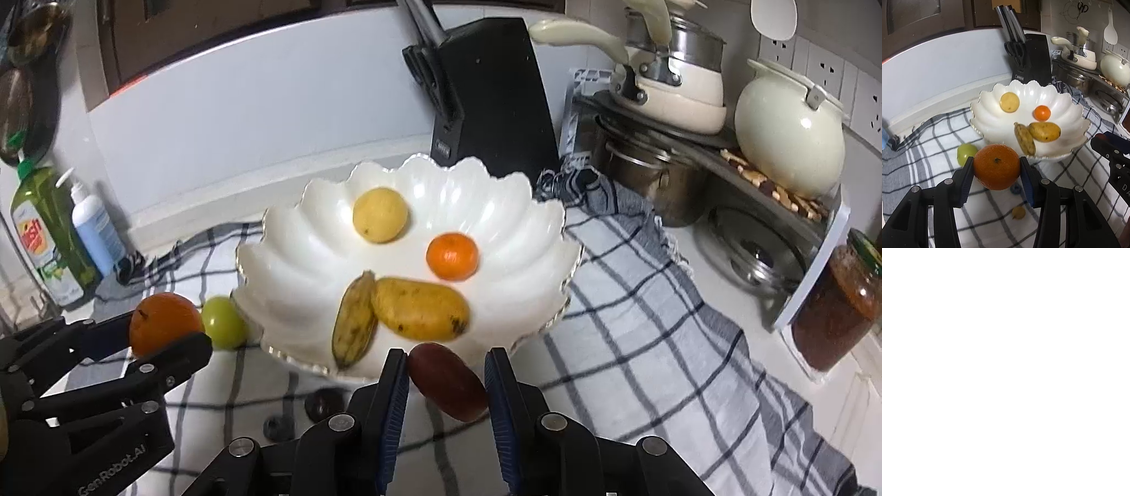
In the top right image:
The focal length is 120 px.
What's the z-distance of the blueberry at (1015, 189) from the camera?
about 18.1 cm
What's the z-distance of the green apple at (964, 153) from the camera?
about 20.1 cm
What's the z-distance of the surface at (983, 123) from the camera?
about 27.6 cm
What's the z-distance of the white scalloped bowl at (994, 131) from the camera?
about 28.2 cm
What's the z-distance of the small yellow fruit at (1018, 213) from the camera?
about 14.5 cm
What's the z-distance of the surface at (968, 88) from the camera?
about 38.8 cm
